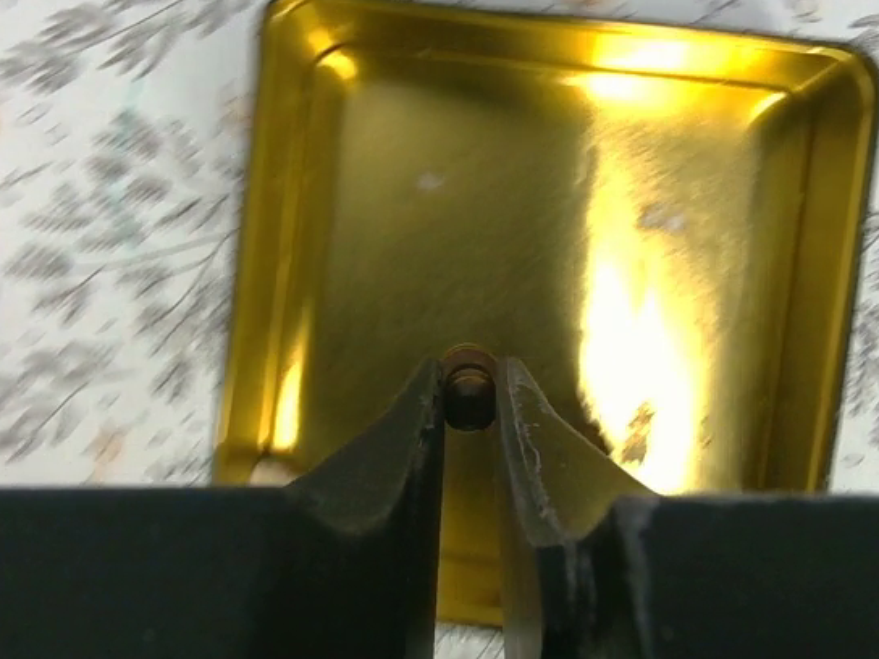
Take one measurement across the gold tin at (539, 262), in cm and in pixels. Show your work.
Physical size ≈ 16.6 cm
Edges: (242, 234), (852, 293)
Size in the image = √((852 - 242)² + (293 - 234)²) = 613 px
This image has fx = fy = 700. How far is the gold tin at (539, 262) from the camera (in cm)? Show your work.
Depth = focal length · physical size / size in the image = 700 · 16.6 / 613 = 19.0 cm
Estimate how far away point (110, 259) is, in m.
0.25
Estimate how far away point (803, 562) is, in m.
0.03
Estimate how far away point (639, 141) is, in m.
0.23
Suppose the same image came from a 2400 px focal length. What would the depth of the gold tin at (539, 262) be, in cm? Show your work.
Depth = focal length · physical size / size in the image = 2400 · 16.6 / 613 = 65.0 cm
